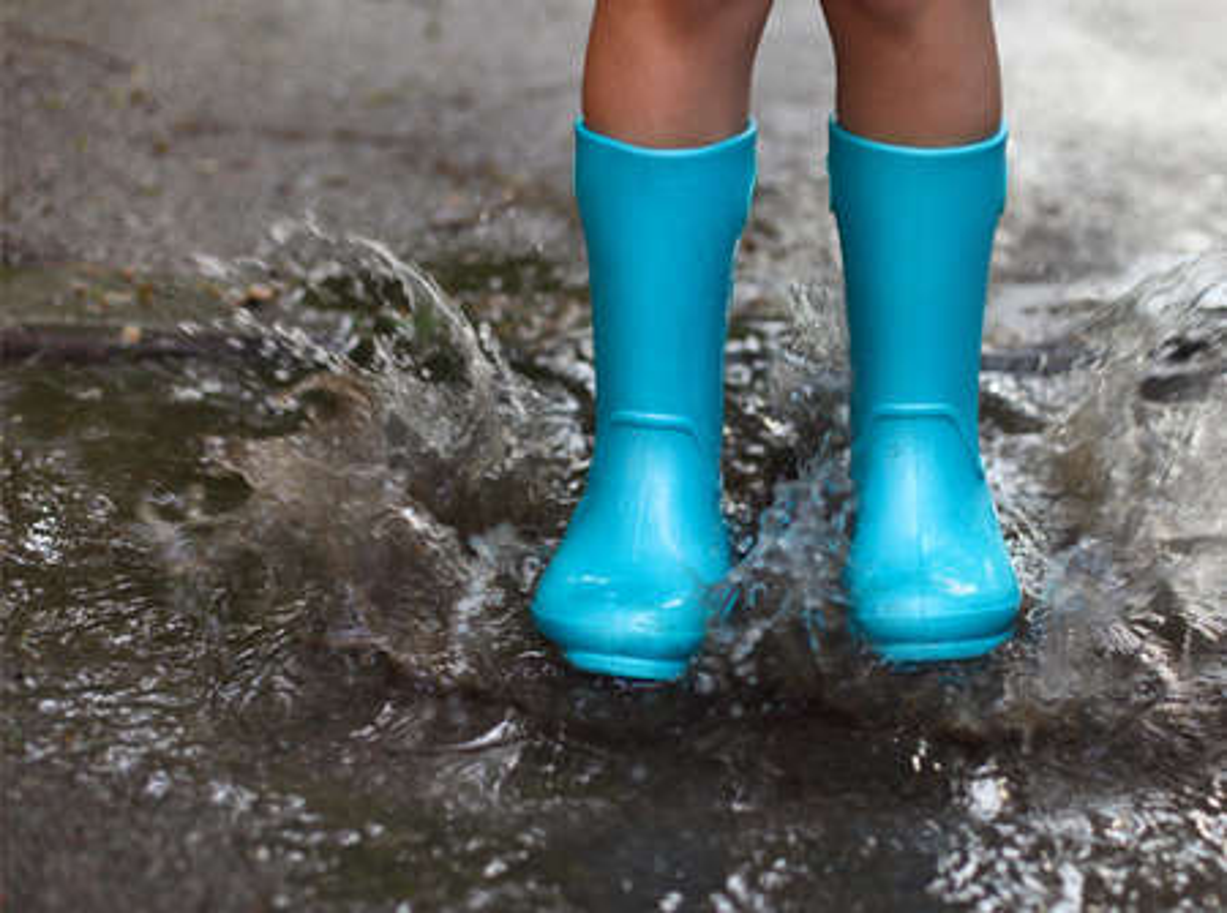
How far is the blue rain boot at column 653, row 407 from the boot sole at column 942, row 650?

17.2 cm.

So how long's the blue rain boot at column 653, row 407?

24.0 cm.

